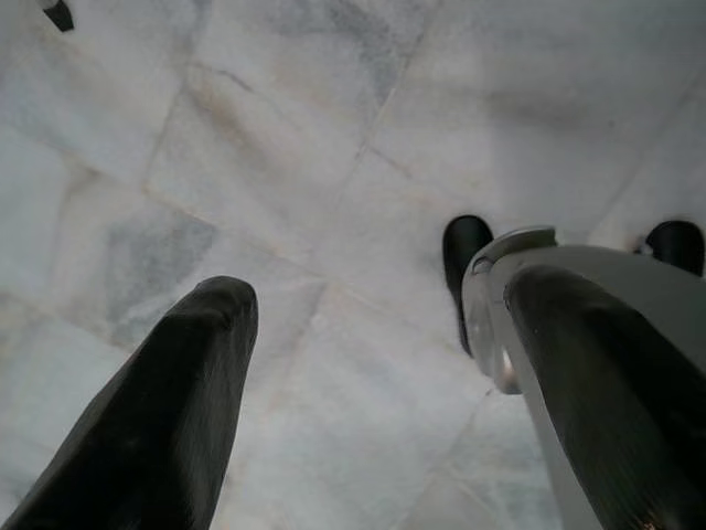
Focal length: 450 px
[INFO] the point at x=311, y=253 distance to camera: 0.639 m
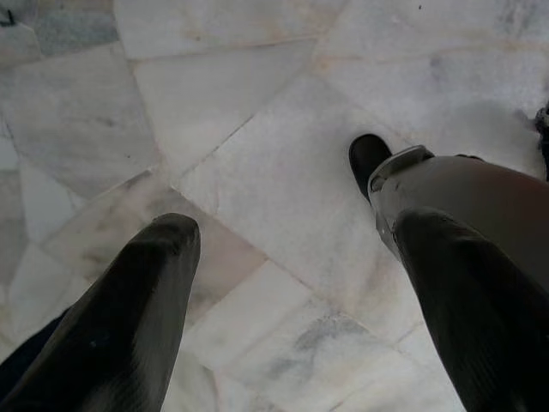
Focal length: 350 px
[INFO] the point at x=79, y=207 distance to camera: 0.715 m
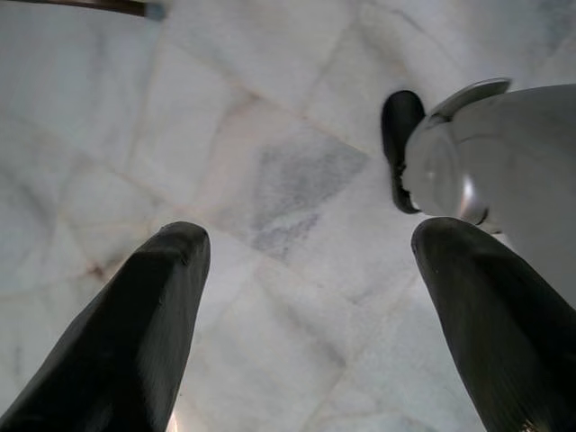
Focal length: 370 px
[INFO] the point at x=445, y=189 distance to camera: 0.252 m
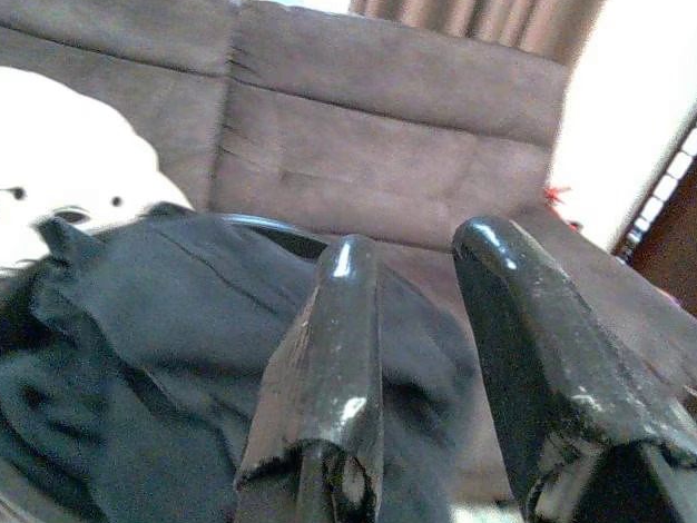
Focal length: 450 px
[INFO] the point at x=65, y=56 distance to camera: 0.875 m
